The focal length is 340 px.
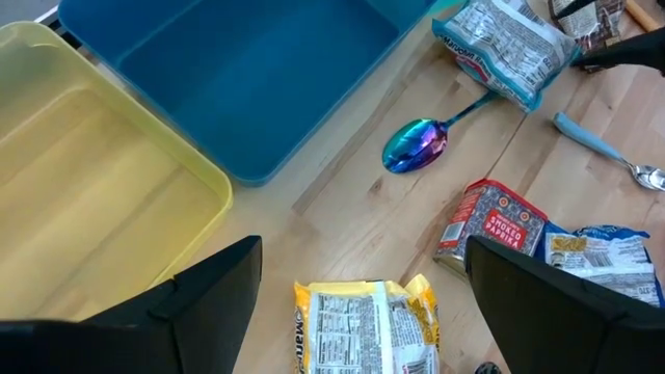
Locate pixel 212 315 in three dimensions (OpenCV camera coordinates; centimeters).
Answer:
(-2.7, 2.7, 7.3)

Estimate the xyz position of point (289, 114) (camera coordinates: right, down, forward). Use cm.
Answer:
(-4.3, -7.0, 31.2)

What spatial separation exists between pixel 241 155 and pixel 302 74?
0.100 meters

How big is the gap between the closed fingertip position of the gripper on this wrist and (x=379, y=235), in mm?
198

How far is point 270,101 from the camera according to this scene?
1.022ft

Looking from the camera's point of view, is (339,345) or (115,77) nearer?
(339,345)

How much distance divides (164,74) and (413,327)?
29.9 centimetres

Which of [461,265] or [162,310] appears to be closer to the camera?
[162,310]

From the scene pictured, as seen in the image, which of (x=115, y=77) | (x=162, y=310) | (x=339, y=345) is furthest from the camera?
(x=115, y=77)

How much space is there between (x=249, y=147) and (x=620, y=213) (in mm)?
400

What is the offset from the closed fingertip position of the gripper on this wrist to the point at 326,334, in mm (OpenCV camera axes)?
(-16, 84, 131)

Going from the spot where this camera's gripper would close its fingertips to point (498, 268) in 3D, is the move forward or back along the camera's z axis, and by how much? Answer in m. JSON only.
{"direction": "back", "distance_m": 0.021}

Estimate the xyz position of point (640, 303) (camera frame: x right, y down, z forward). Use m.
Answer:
(0.059, 0.022, 0.065)

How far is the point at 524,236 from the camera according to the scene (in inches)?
11.17

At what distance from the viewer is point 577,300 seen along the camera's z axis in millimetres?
65

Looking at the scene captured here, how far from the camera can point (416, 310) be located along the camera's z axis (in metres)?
0.267

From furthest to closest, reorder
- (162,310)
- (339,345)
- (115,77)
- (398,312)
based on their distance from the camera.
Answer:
(115,77)
(398,312)
(339,345)
(162,310)

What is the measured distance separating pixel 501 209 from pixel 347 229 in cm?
13.2

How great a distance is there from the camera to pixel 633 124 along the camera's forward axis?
39.9 centimetres

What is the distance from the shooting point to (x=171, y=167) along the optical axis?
0.280 meters

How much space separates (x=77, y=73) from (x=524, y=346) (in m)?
0.346

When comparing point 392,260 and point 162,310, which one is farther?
point 392,260

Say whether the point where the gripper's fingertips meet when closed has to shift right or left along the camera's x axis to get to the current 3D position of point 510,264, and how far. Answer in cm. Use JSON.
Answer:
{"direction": "right", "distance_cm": 3.4}

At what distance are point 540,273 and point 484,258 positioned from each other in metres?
0.018

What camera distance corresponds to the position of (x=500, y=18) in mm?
335

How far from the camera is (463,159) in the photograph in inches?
13.37

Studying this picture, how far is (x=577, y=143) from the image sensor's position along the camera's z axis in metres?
0.374
